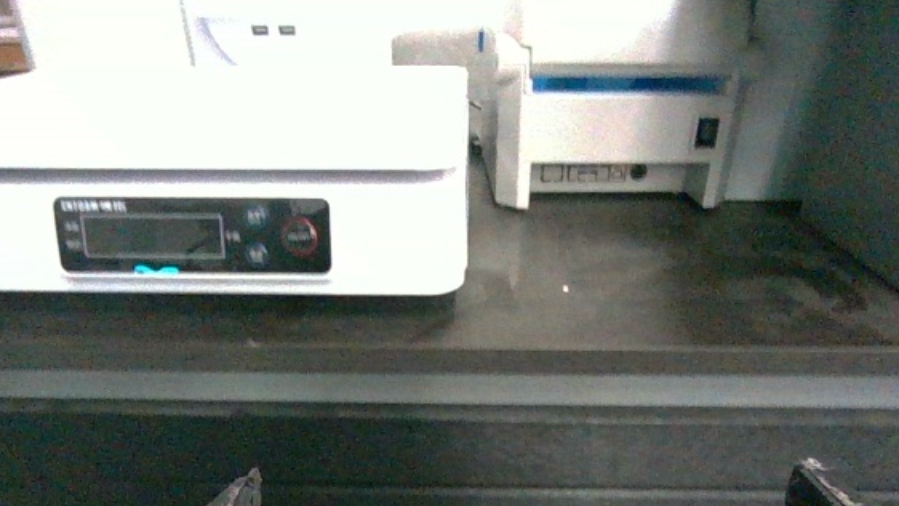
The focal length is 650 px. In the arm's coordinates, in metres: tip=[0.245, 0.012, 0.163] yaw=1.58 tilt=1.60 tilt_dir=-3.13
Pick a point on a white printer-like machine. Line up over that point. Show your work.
White printer-like machine: at (623, 95)
Going straight down, the gripper lands: below the image
Offset right in the image ≈ 0.101 m
Offset up in the image ≈ 0.394 m
Image right, in the arm's axes = (cos(yaw), sin(yaw)) = (cos(1.58), sin(1.58)) = (-0.009, 1.000)
Image up, in the arm's axes = (-sin(yaw), cos(yaw)) = (-1.000, -0.009)
Move = offset right · image right + offset up · image up = 0.101 · (-0.009, 1.000) + 0.394 · (-1.000, -0.009) = (-0.395, 0.097) m
New position = tip + move = (0.245, 0.012) + (-0.395, 0.097) = (-0.150, 0.109) m
Length of the move = √((-0.395)² + 0.097²) = 0.407 m
Lined up already (within 0.02 m)? 0.407 ≥ 0.02, so no
